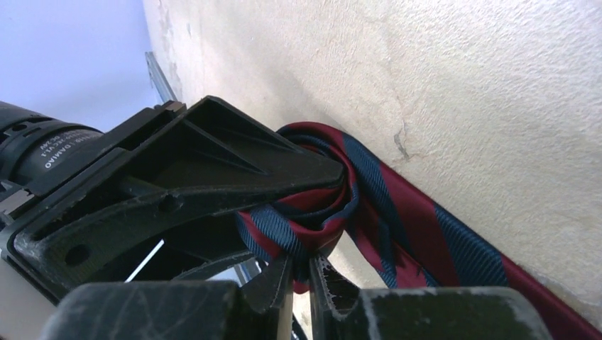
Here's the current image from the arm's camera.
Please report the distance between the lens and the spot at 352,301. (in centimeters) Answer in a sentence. The spot at 352,301 appears at a camera distance of 8.2 cm.
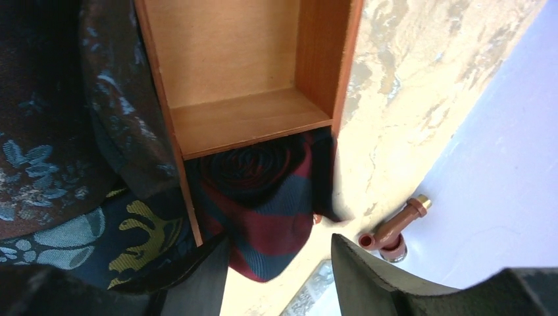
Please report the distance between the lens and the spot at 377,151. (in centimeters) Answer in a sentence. The spot at 377,151 appears at a camera distance of 27.8 cm.
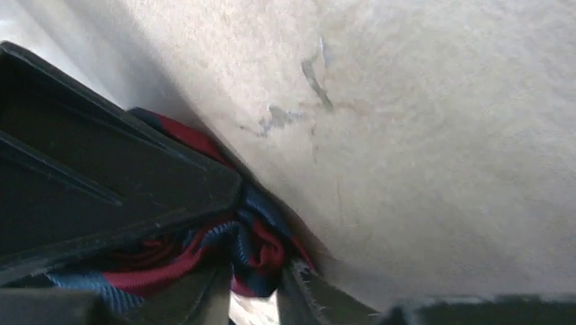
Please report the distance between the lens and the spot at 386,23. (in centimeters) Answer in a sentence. The spot at 386,23 appears at a camera distance of 6.7 cm.
